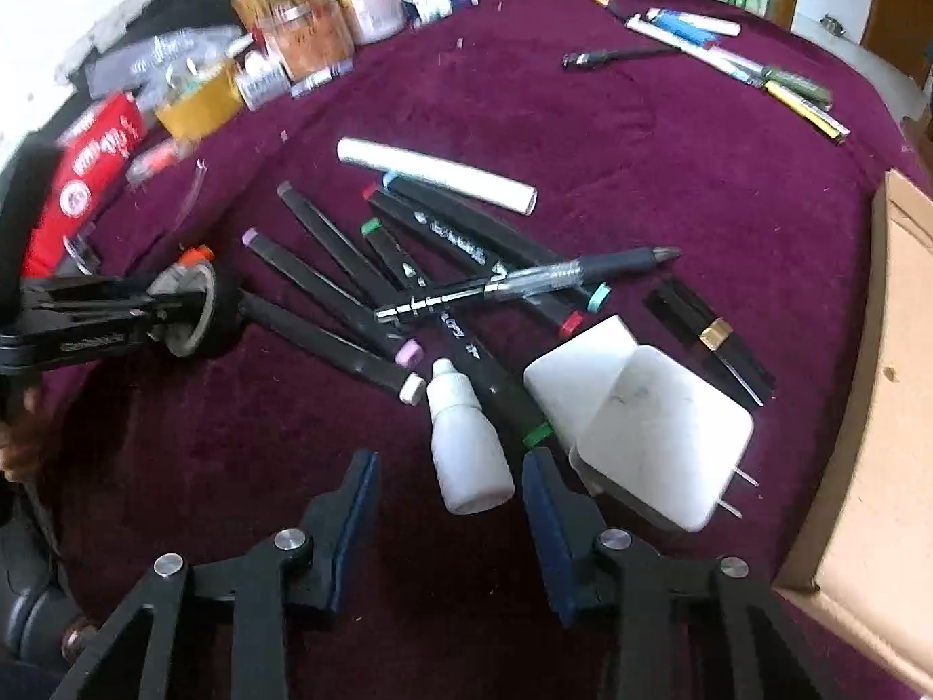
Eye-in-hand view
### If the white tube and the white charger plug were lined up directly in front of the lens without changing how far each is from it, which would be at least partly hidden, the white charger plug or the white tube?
The white tube

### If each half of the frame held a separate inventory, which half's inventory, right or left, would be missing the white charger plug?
Left

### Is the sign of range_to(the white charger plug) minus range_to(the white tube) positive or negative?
Negative

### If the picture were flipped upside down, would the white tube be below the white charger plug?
Yes

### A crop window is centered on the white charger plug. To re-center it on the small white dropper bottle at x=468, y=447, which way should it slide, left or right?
Left

